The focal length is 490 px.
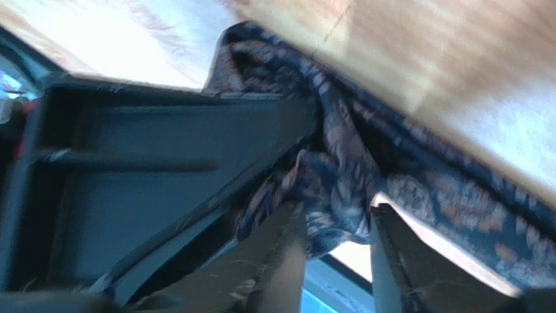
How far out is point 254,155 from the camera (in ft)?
0.48

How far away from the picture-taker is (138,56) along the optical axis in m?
0.26

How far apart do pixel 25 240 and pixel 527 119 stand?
0.13m

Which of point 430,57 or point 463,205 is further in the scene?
point 463,205

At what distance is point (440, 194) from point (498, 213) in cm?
1.8

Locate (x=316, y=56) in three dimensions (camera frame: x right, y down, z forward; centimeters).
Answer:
(1.2, -3.1, 14.9)

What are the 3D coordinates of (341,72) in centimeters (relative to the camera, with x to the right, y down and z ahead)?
(2.0, -2.5, 14.7)

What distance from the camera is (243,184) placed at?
0.14 m

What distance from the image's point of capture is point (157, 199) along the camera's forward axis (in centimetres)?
14.5

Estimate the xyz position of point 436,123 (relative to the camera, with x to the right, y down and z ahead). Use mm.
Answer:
(45, -9, 135)

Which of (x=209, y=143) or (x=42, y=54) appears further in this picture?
(x=42, y=54)

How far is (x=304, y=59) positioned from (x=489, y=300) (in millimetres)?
98

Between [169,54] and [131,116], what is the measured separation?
78 millimetres

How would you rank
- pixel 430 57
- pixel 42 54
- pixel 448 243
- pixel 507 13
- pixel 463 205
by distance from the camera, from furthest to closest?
pixel 42 54 > pixel 448 243 > pixel 463 205 > pixel 430 57 > pixel 507 13

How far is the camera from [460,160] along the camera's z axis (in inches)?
5.39

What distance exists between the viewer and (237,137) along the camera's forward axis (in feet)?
0.49

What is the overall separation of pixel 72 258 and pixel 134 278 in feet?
0.06

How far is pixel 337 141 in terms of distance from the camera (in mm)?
144

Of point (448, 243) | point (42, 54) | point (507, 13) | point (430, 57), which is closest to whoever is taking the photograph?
point (507, 13)

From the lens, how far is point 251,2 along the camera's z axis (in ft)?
0.49

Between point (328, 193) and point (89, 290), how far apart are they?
0.07m

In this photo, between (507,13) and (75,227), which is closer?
(507,13)

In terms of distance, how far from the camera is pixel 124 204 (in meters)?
0.15
